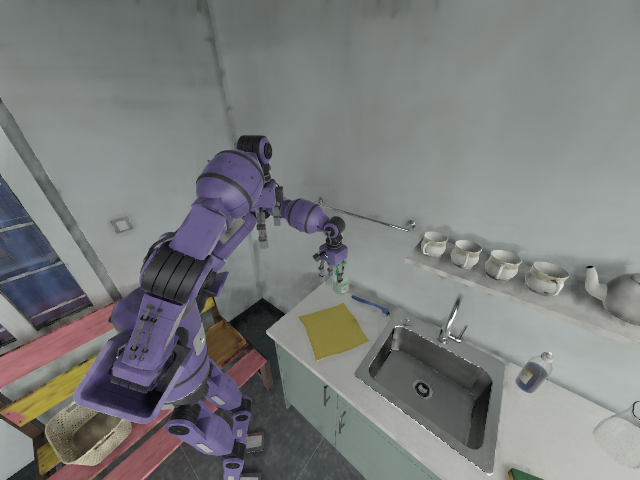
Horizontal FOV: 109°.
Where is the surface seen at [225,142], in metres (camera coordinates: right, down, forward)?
(-0.709, -0.732, 1.705)

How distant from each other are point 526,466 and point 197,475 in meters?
1.72

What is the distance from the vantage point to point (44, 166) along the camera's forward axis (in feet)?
3.54

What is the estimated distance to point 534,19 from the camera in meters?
0.64

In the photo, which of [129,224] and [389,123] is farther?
[129,224]

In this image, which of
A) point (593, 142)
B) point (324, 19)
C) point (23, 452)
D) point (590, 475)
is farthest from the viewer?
point (23, 452)

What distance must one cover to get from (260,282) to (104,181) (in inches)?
60.24

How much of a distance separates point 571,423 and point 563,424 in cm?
3.3

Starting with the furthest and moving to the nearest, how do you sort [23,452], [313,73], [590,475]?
[23,452]
[313,73]
[590,475]

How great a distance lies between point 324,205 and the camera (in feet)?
4.33

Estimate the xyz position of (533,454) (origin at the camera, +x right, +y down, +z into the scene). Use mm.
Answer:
(730, 733, 777)

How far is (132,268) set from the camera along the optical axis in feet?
4.89

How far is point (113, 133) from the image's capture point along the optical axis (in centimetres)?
122.4

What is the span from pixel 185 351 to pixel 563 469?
1.26 metres

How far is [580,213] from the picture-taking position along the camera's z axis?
729 millimetres

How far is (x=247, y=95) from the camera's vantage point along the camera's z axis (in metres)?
1.46

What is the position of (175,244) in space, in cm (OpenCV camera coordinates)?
(-24.7, 0.8, 38.9)

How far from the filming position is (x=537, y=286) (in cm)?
72.6

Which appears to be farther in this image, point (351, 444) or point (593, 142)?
point (351, 444)

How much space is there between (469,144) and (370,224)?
1.854 ft

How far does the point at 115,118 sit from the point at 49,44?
1.027 feet

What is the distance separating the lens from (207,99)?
1523 millimetres

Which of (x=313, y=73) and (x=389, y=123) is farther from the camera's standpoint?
(x=313, y=73)
